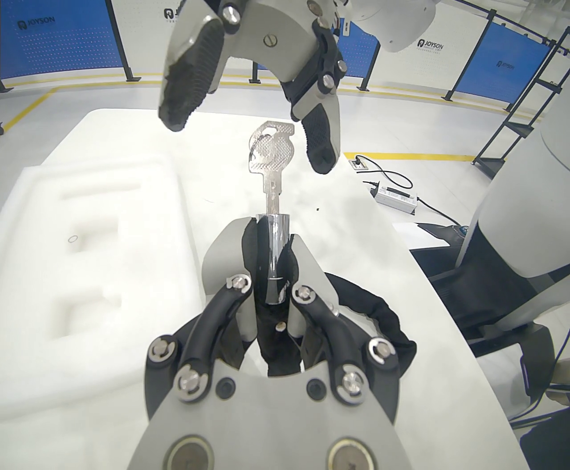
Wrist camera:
Operator: Camera distance of the silver key near [271, 151]? Measure in metres. Roughly is fine. Tell me briefly.
Robot: Approximately 0.12 m.
Operator: From the viewpoint of this shot, is the chrome lock cylinder near [278, 240] under 0.06 m away? Yes or no?
Robot: No
Operator: Camera distance of the spot at [446, 456]? Measure in metres. Roughly is fine. Tell me briefly.
Robot: Close to 0.17 m.
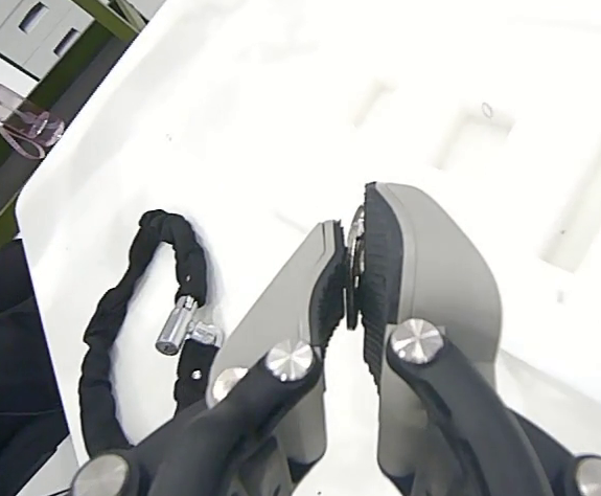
Operator: Camera distance of the spot at [395, 38]? Measure in metres. Roughly is fine. Tell me briefly.
Robot: Approximately 0.37 m.
Operator: From the viewpoint of this shot, is the spot at [564, 157] under 0.4 m away? Yes or no?
Robot: Yes
Operator: Camera distance of the spot at [285, 199]? Measure in metres. Roughly is fine. Tell me briefly.
Robot: Close to 0.37 m.
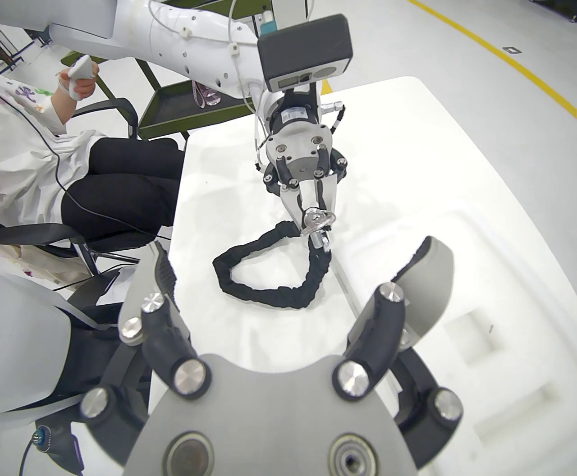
Operator: Camera distance of the key near [318, 217]? Measure in metres. Roughly is fine. Tell me briefly.
Robot: Approximately 0.19 m.
Operator: From the viewpoint of this shot, is the spot at [114, 201] under 1.3 m away? Yes or no?
Robot: Yes
Operator: Camera distance of the spot at [394, 347]? Measure in metres. Roughly is fine. Tell me briefly.
Robot: Close to 0.06 m.
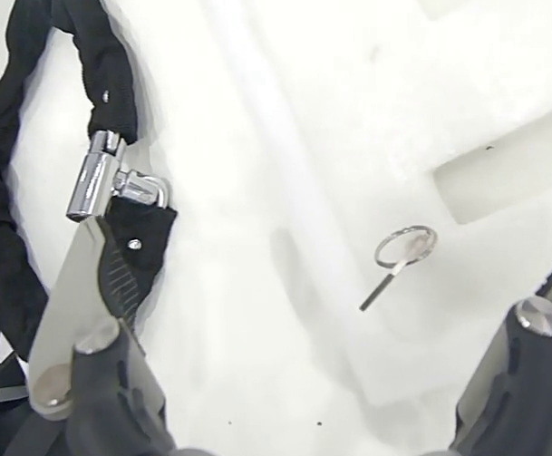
Operator: Camera distance of the spot at [27, 455]? Measure in metres. Roughly is fine. Tell me briefly.
Robot: Approximately 0.09 m.
Operator: From the viewpoint of this shot, is the small silver key near [403, 255] under 0.41 m away? Yes or no?
Robot: Yes
Operator: Camera distance of the spot at [423, 358]? Measure in metres. Roughly is fine. Tell me briefly.
Robot: Close to 0.19 m.
